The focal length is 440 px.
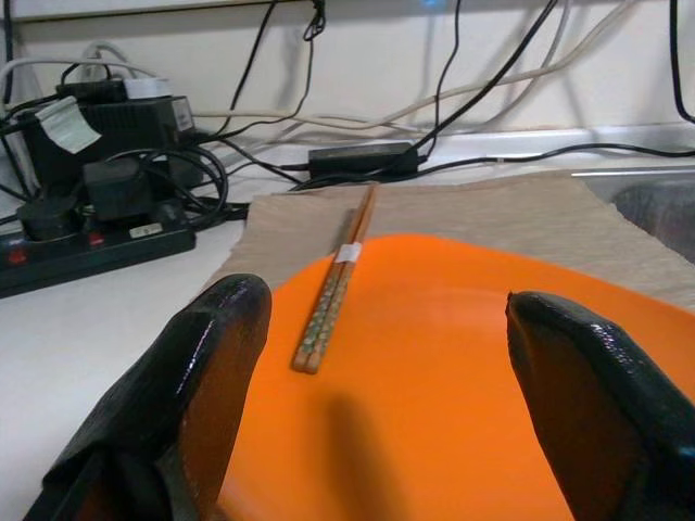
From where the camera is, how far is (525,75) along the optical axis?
51.4cm

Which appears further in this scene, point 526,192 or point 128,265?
point 526,192

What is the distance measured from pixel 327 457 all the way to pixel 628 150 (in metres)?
0.578

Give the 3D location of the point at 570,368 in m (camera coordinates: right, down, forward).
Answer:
(0.037, 0.019, 0.074)

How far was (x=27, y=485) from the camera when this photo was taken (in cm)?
18.2

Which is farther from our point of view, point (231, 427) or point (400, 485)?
point (400, 485)

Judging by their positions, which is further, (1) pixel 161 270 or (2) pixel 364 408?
(1) pixel 161 270

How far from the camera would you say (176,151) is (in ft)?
1.650

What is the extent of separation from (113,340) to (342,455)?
0.181 m

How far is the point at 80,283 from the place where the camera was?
14.00 inches

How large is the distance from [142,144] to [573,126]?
0.537 metres

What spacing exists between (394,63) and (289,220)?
0.882 feet

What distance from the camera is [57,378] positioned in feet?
0.802

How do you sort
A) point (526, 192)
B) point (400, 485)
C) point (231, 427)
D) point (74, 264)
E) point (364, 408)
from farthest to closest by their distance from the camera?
point (526, 192) > point (74, 264) > point (364, 408) > point (400, 485) > point (231, 427)

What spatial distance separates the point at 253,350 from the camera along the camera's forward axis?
9.5 centimetres

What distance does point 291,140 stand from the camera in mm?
588

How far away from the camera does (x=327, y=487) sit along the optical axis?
159 millimetres

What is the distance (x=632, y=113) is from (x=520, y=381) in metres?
0.608

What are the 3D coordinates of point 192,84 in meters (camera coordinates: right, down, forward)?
(-0.207, -0.229, 0.574)

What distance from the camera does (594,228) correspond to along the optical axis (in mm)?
366

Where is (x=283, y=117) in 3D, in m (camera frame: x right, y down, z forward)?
(-0.087, -0.184, 0.573)

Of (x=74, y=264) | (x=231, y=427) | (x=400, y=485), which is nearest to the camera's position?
(x=231, y=427)

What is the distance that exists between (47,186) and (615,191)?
0.628 meters
